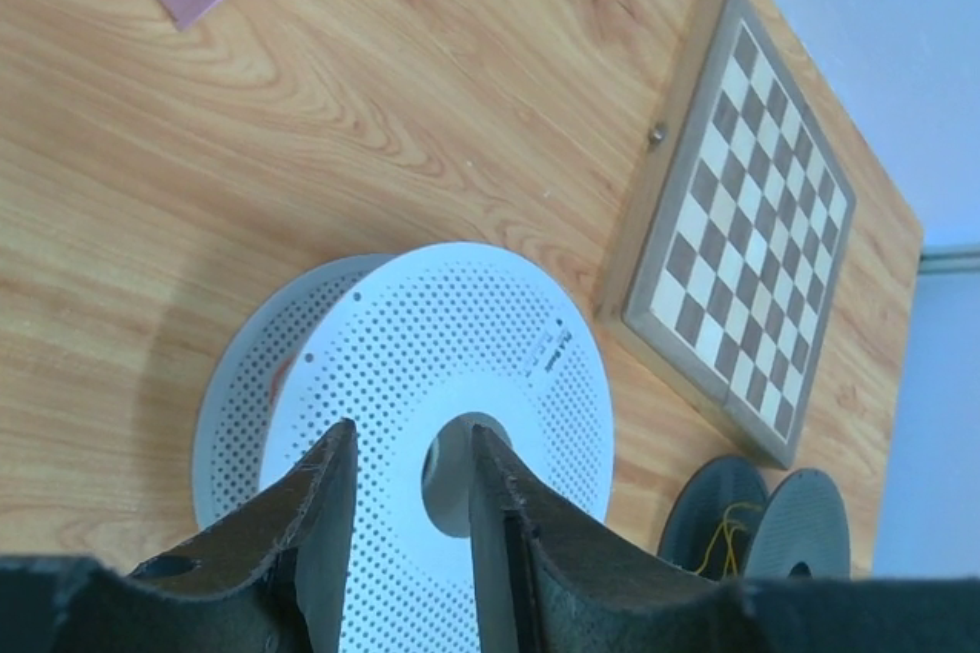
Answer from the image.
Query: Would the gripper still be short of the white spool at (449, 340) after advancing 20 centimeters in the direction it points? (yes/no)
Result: no
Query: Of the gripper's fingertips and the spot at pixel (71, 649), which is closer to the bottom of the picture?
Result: The spot at pixel (71, 649) is closer to the bottom edge than the gripper's fingertips.
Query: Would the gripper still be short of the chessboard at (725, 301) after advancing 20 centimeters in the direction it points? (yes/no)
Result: yes
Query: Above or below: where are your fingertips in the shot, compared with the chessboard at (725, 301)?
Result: In the shot, the fingertips are below the chessboard at (725, 301).
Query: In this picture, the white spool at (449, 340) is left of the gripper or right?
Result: Hmm, right.
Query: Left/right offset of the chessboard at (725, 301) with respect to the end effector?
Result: Roughly 9.0 inches to the right for the chessboard at (725, 301).
